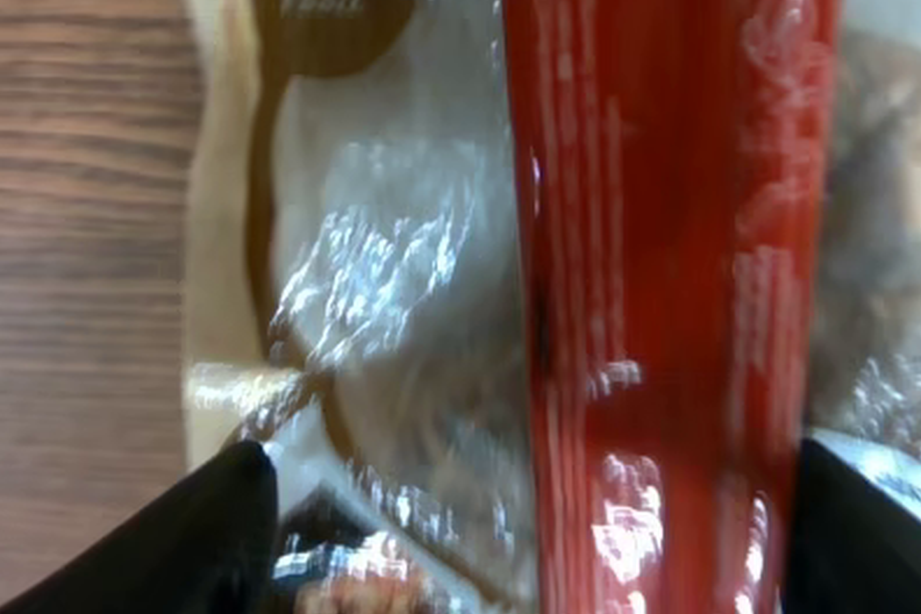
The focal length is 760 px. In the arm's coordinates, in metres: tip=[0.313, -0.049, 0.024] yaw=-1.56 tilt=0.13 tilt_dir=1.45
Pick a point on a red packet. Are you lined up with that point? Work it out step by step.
Red packet: pixel (668, 112)
Spot straight below the gripper: (509, 473)
Gap right in the picture ≈ 0.015 m
Gap up in the picture ≈ 0.051 m
Picture right, in the arm's axes = (cos(yaw), sin(yaw)) = (cos(-1.56), sin(-1.56)) = (0.011, -1.000)
Picture up, in the arm's axes = (-sin(yaw), cos(yaw)) = (1.000, 0.011)
Move = gap right · picture right + gap up · picture up = 0.015 · (0.011, -1.000) + 0.051 · (1.000, 0.011) = (0.051, -0.014) m
Target = tip + move = (0.313, -0.049) + (0.051, -0.014) = (0.364, -0.063) m
Length of the move = √(0.051² + (-0.014)²) = 0.053 m
Lined up (within 0.02 m)? 0.053 ≥ 0.02, so no
